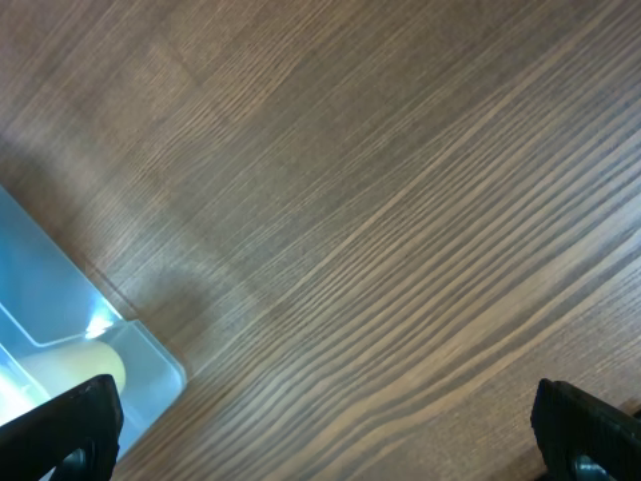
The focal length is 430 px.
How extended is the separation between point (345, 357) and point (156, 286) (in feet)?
0.552

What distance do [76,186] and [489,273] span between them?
34.4 centimetres

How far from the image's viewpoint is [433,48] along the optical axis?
0.983 feet

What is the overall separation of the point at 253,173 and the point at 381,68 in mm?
123

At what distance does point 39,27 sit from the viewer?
1.212ft

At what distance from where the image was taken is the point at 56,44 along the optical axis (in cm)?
36.8

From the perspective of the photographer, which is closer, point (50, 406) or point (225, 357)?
point (50, 406)

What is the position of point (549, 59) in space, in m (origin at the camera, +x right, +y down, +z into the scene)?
(0.155, -0.122, 0.283)

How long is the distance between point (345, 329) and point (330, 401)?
6.1cm

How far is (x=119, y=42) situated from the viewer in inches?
13.94

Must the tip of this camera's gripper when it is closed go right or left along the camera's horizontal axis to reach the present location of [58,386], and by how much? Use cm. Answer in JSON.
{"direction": "left", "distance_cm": 16.4}

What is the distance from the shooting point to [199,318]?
1.194 feet

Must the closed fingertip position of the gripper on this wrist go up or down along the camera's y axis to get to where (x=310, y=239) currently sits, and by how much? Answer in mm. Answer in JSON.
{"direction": "up", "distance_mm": 35}

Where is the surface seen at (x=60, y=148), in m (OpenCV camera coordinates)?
(-0.222, -0.078, 0.377)

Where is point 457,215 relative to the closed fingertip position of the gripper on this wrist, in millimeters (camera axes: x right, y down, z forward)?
(95, -52, 213)

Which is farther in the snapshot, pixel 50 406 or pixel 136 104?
pixel 136 104

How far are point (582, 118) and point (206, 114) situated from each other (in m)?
0.273

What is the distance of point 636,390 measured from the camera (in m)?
0.293

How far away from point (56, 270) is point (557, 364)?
15.98 inches

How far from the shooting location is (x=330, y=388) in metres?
0.344

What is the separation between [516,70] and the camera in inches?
11.37

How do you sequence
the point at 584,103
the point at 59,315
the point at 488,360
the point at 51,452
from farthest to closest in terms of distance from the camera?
the point at 59,315 → the point at 488,360 → the point at 584,103 → the point at 51,452

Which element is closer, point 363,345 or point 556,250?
point 556,250

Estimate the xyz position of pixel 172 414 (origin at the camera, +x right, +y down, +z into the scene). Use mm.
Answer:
(-127, 151, 380)

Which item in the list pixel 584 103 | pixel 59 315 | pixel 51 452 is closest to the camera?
pixel 51 452

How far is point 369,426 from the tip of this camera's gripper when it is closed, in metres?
0.273

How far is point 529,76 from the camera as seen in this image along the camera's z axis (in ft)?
0.943
